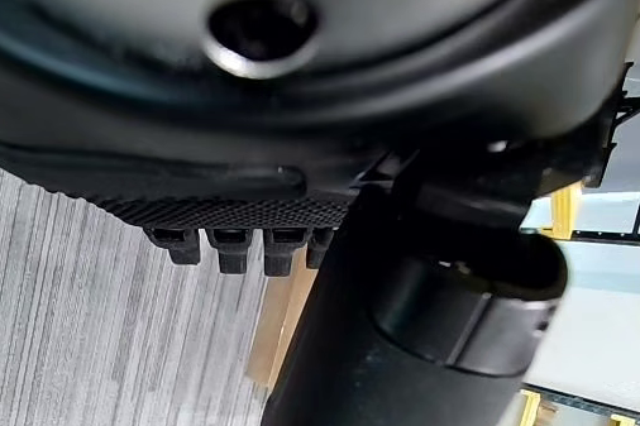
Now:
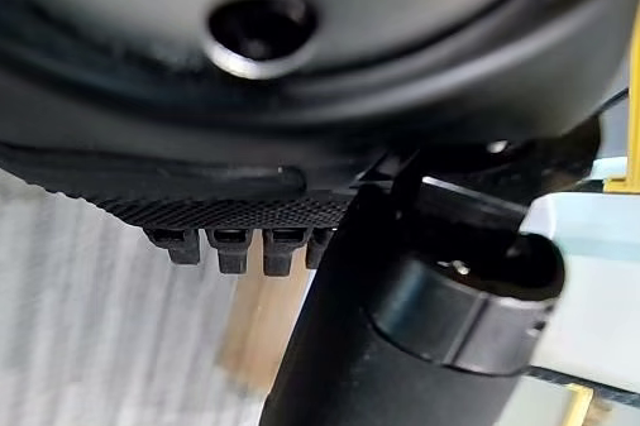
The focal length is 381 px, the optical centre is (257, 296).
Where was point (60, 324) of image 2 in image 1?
[149, 343]
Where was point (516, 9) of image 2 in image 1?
on the gripper
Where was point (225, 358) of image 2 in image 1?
[254, 369]
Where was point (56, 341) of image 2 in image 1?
[145, 357]
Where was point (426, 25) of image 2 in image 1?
on the gripper
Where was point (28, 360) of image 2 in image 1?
[127, 371]
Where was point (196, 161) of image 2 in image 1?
on the gripper
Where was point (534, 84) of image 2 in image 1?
on the gripper
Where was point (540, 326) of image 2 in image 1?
on the gripper
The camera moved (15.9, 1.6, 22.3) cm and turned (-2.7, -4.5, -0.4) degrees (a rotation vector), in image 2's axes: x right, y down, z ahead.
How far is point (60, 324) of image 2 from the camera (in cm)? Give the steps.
Match in image 1: (149, 343)
Lens distortion: small
Without the rotation = (149, 343) rotated by (2.7, 4.5, 0.4) degrees = (181, 324)
Parallax in x = 181 - 60 = 121 px
Pixels from centre = 181 - 257 = -76 px
Depth = (focal length × move right - pixels from centre × move ahead) / parallax = (381 × 15.9 - (-76) × 22.3) / 121 = (6057.9 - (-1694.8)) / 121 = 7752.7 / 121 = 64.1 cm
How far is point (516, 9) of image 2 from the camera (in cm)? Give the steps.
Match in image 1: it moves with the camera, so can't triangulate
Depth by eye ≈ 3.9 cm
